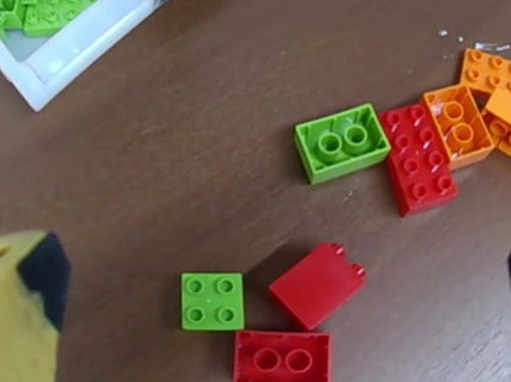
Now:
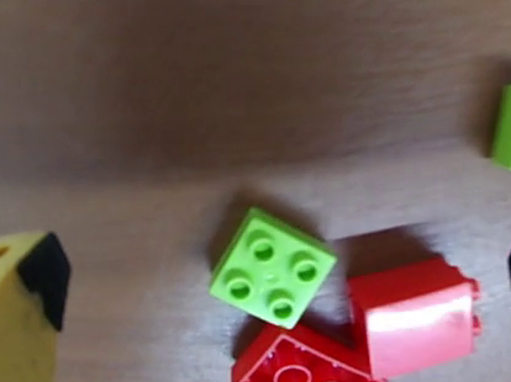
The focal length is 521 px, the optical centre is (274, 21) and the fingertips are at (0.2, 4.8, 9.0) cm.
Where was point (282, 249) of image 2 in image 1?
[205, 281]
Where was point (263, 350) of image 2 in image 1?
[236, 351]
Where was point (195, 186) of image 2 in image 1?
[150, 283]
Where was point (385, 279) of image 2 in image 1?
[290, 275]
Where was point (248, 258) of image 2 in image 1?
[190, 295]
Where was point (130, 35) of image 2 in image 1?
[76, 222]
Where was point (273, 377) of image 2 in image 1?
[254, 364]
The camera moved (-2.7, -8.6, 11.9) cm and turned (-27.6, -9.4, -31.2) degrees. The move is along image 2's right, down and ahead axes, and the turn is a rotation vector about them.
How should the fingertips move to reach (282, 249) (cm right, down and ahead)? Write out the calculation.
In image 1: (205, 281)
Lens distortion: small
With the camera's turn undone = (205, 281) rotated by (27.6, 9.4, 31.2) degrees = (243, -22)
Shift in y = -22 − 249 = -271 px
Pixels from centre = -22 − 21 = -43 px
Depth = (focal length × move down − pixels from centre × move ahead) / shift = (521 × (-8.6) − (-43) × 11.9) / (-271) = (-4480.6 − (-511.7)) / (-271) = -3968.9 / (-271) = 14.6 cm
Right of the camera ≈ 0.2 cm
Down from the camera ≈ 6.9 cm
Offset = (right, down, depth) − fingertips = (0.2, 6.9, 14.6) − (0.2, 4.8, 9.0) = (0.0, 2.1, 5.6) cm
Between the fingers? no
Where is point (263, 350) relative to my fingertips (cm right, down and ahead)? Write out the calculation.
In image 1: (236, 351)
Lens distortion: small
With the camera's turn undone = (236, 351) rotated by (27.6, 9.4, 31.2) degrees = (240, 38)
Shift in y = 38 − 350 = -312 px
Pixels from centre = 38 − 21 = 17 px
Depth = (focal length × move down − pixels from centre × move ahead) / shift = (521 × (-8.6) − 17 × 11.9) / (-312) = (-4480.6 − 202.3) / (-312) = -4682.9 / (-312) = 15.0 cm
Right of the camera ≈ -0.4 cm
Down from the camera ≈ 11.3 cm
Offset = (right, down, depth) − fingertips = (-0.4, 11.3, 15.0) − (0.2, 4.8, 9.0) = (-0.6, 6.5, 6.0) cm
Between the fingers? no
